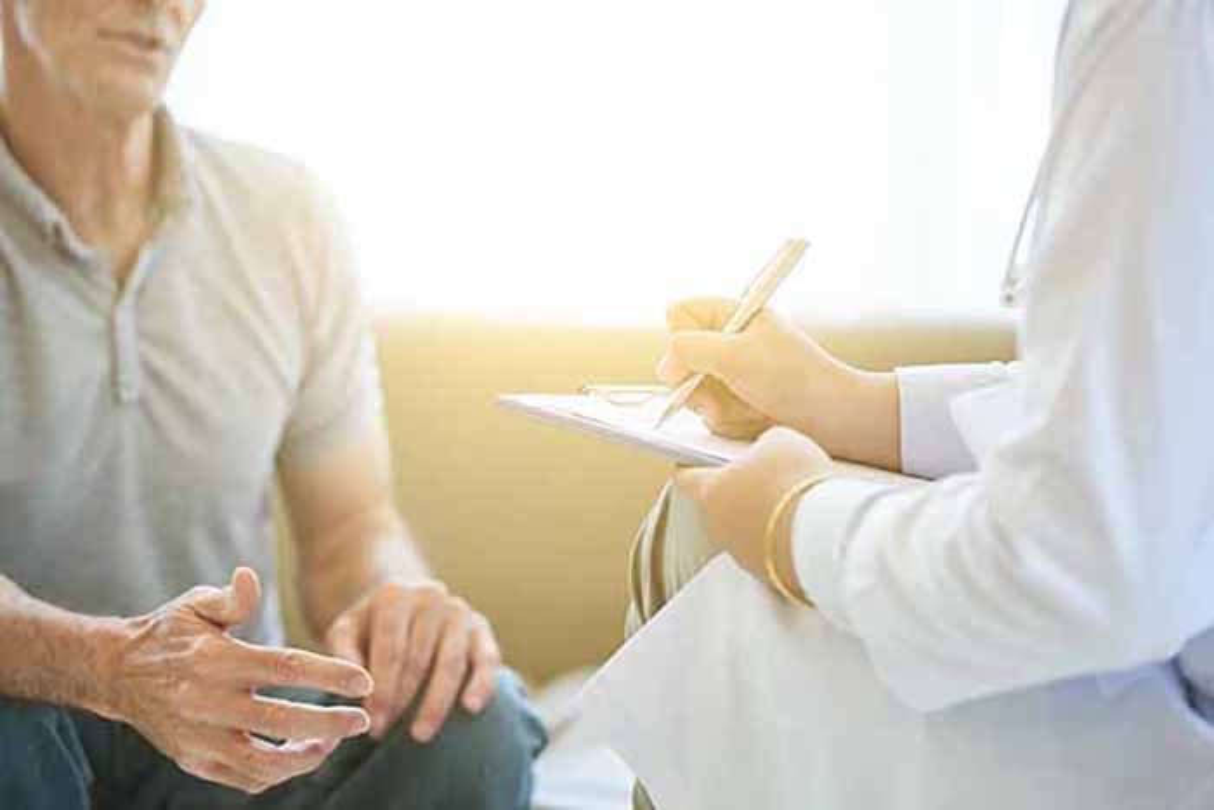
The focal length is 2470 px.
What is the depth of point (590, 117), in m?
1.942
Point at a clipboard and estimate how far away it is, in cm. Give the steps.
Location: (646, 436)
Edge pixels: (500, 398), (920, 481)
Size in pixels = √((920 - 500)² + (481 - 398)²) = 428 px
Actual size ≈ 23.6 cm
Depth = focal length × actual size / size in pixels = 2470 × 23.6 / 428 = 136.2 cm
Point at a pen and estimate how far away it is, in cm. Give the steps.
Location: (744, 314)
Edge pixels: (654, 429), (802, 240)
Size in pixels = √((802 - 654)² + (429 - 240)²) = 240 px
Actual size ≈ 13.7 cm
Depth = focal length × actual size / size in pixels = 2470 × 13.7 / 240 = 141.0 cm
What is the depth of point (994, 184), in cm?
186.7
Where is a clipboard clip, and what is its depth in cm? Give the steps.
Location: (626, 394)
Edge pixels: (578, 392), (668, 396)
Size in pixels = √((668 - 578)² + (396 - 392)²) = 90 px
Actual size ≈ 5.4 cm
Depth = focal length × actual size / size in pixels = 2470 × 5.4 / 90 = 148.2 cm
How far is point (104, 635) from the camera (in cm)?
140.3
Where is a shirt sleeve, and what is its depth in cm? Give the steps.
Location: (332, 347)
Edge pixels: (321, 455), (332, 202)
Size in pixels = √((332 - 321)² + (455 - 202)²) = 253 px
Actual size ≈ 17.7 cm
Depth = focal length × actual size / size in pixels = 2470 × 17.7 / 253 = 172.8 cm
